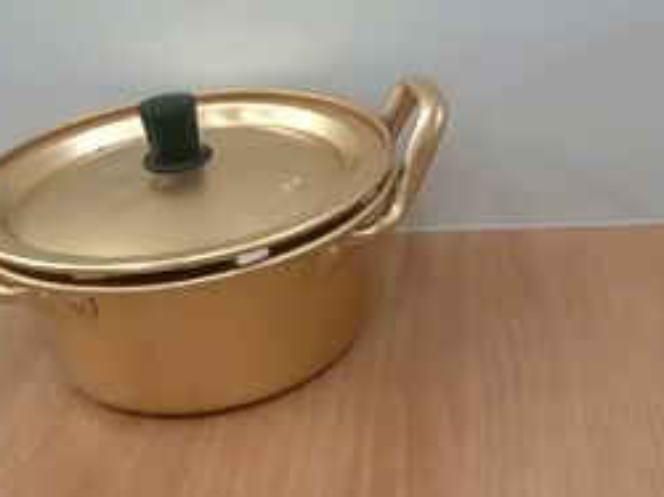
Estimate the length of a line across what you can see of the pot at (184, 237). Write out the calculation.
Physical size: about 12.0 cm
Opposite edges: (162, 96), (188, 414)
Size in the image = sqrt((188 - 162)^2 + (414 - 96)^2) = 319 px
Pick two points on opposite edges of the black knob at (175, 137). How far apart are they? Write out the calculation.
Physical size: about 2.9 cm
Opposite edges: (171, 93), (179, 170)
Size in the image = sqrt((179 - 171)^2 + (170 - 93)^2) = 77 px
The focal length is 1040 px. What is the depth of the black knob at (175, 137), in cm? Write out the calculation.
Depth = focal length * physical size / size in the image = 1040 * 2.9 / 77 = 39.2 cm
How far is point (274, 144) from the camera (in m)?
0.421
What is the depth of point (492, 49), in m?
0.453
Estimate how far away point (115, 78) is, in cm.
48.3
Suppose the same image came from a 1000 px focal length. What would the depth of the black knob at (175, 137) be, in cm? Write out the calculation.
Depth = focal length * physical size / size in the image = 1000 * 2.9 / 77 = 37.7 cm
